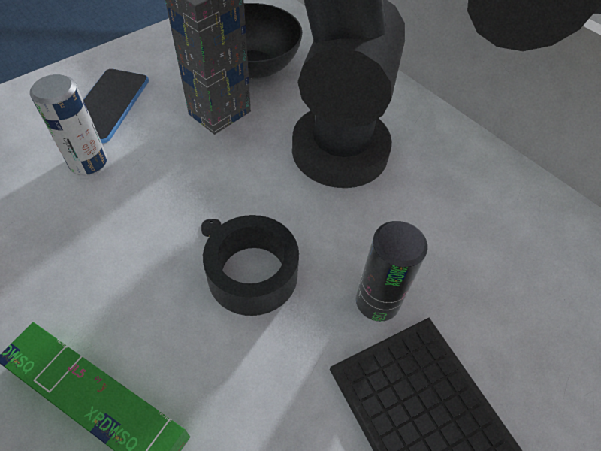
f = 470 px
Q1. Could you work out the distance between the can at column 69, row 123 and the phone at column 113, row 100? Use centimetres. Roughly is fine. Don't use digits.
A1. seventeen centimetres

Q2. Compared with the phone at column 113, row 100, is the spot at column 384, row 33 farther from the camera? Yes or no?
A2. no

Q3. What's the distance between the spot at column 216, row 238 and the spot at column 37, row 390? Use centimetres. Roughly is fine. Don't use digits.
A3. twenty-three centimetres

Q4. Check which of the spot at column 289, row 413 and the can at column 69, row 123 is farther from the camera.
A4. the can at column 69, row 123

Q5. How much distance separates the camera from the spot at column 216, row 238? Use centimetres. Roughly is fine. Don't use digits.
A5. fifty-five centimetres

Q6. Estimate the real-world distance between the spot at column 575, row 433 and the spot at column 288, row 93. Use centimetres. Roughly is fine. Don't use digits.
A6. sixty centimetres

